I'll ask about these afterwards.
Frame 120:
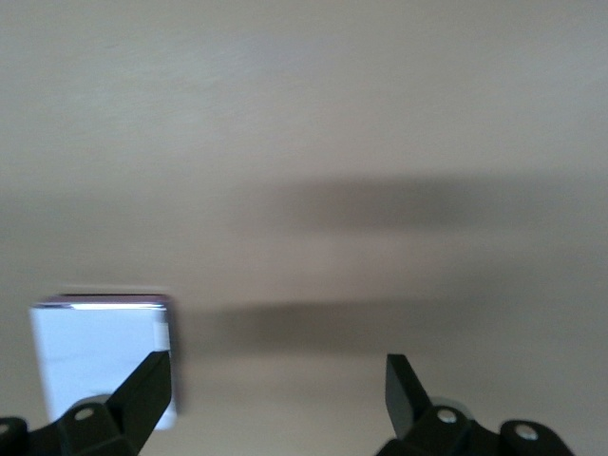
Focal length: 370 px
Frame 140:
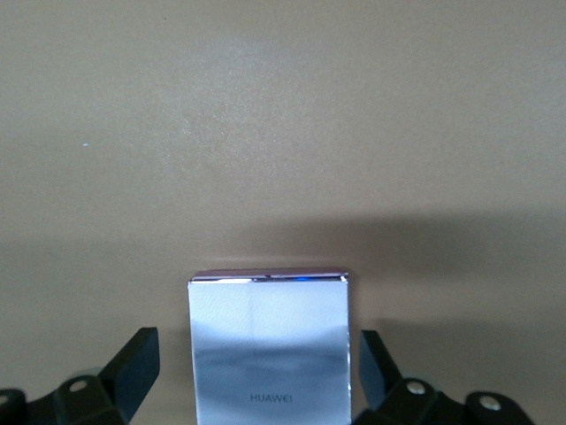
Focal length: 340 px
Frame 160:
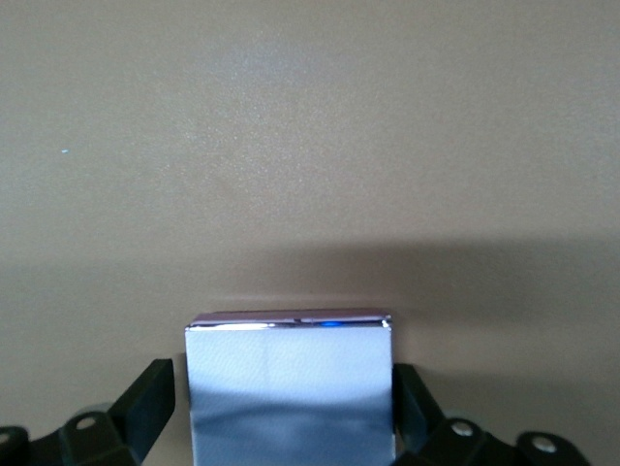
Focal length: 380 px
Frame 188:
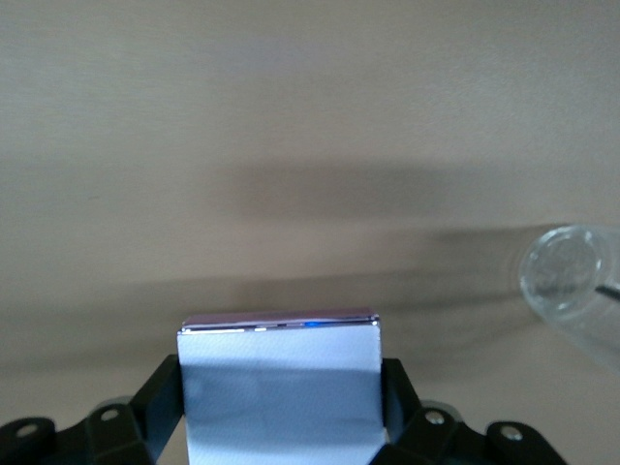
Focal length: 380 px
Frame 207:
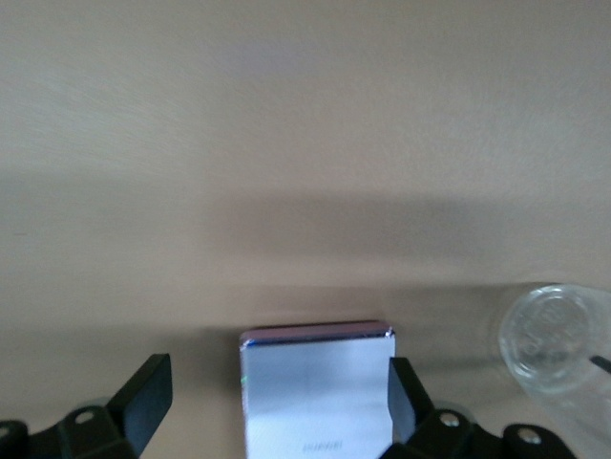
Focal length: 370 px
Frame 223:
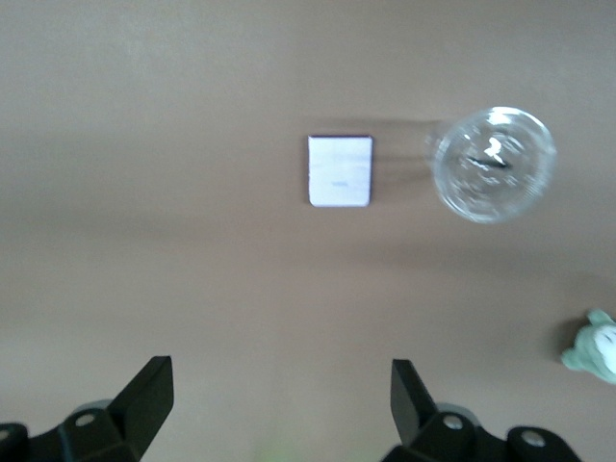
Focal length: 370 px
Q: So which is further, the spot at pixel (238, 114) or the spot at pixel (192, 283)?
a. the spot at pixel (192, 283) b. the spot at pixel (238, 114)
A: a.
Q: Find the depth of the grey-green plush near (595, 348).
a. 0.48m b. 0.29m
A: a.
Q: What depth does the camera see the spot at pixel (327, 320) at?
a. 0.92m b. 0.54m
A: b.
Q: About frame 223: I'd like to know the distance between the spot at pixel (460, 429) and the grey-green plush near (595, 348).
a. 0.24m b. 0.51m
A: b.
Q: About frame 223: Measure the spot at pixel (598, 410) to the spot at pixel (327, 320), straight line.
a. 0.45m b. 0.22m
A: a.
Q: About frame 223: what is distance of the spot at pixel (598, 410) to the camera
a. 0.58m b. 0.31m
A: a.
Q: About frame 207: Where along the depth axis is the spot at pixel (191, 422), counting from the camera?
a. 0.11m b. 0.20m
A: b.
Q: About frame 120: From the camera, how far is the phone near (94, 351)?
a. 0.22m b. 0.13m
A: a.
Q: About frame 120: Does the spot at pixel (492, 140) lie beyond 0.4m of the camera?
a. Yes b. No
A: b.
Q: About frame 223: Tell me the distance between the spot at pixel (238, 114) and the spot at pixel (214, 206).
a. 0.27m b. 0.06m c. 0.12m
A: c.
